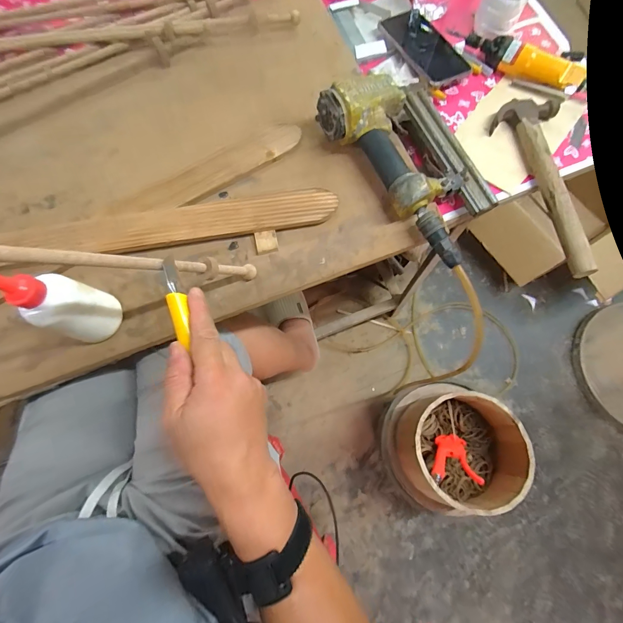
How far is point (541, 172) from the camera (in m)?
0.44
